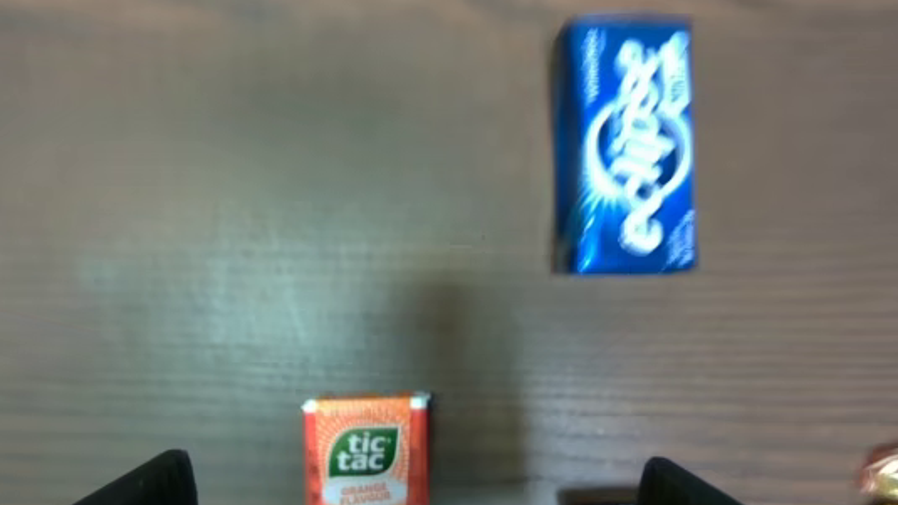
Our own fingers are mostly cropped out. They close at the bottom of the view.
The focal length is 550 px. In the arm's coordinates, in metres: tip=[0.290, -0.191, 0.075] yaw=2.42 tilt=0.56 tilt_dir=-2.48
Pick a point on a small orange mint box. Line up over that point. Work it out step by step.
Small orange mint box: pixel (366, 432)
Going straight down, the gripper lands at: (393, 425)
Offset right in the image ≈ -0.009 m
Offset up in the image ≈ -0.002 m
Image right, in the arm's axes = (cos(yaw), sin(yaw)) = (cos(2.42), sin(2.42)) = (-0.751, 0.661)
Image up, in the arm's axes = (-sin(yaw), cos(yaw)) = (-0.661, -0.751)
Move = offset right * image right + offset up * image up = -0.009 * (-0.751, 0.661) + (-0.002) * (-0.661, -0.751) = (0.008, -0.004) m
Target = tip + move = (0.290, -0.191) + (0.008, -0.004) = (0.298, -0.195) m
Distance to move = sqrt(0.008^2 + (-0.004)^2) = 0.009 m
Lined up before the move (within 0.02 m)? 0.009 < 0.02, so yes
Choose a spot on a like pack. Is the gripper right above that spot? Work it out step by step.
Like pack: pixel (623, 81)
Going straight down, the gripper lands at: (393, 425)
Offset right in the image ≈ 0.068 m
Offset up in the image ≈ 0.106 m
Image right, in the arm's axes = (cos(yaw), sin(yaw)) = (cos(2.42), sin(2.42)) = (-0.751, 0.661)
Image up, in the arm's axes = (-sin(yaw), cos(yaw)) = (-0.661, -0.751)
Move = offset right * image right + offset up * image up = 0.068 * (-0.751, 0.661) + 0.106 * (-0.661, -0.751) = (-0.121, -0.035) m
Target = tip + move = (0.290, -0.191) + (-0.121, -0.035) = (0.169, -0.226) m
Distance to move = sqrt((-0.121)^2 + (-0.035)^2) = 0.126 m
Lined up (within 0.02 m)? 0.126 >= 0.02, so no
